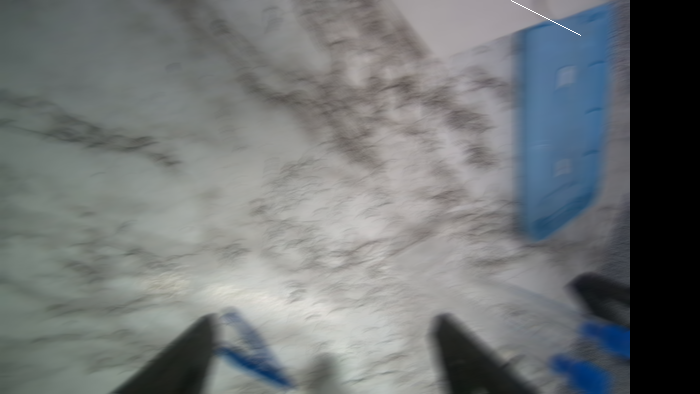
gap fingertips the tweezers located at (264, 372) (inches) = 6.5
